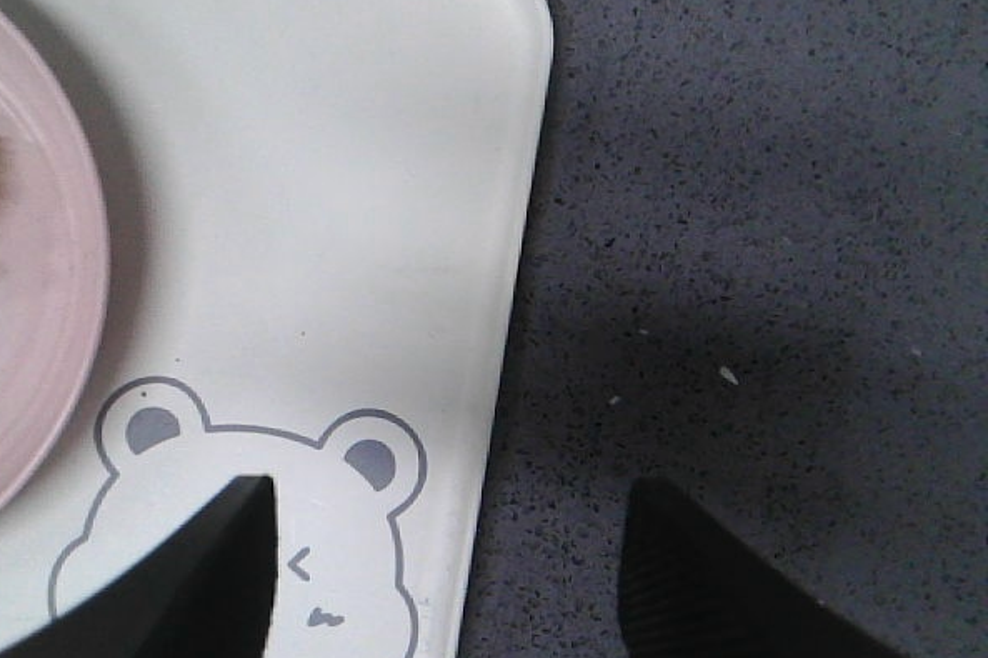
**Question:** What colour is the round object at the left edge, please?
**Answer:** The round object at the left edge is pink.

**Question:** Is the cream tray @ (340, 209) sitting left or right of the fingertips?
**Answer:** The cream tray @ (340, 209)? left.

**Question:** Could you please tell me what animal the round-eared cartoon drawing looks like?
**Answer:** A bear.

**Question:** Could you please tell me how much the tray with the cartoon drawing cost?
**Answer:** Sorry, the photo can't tell.

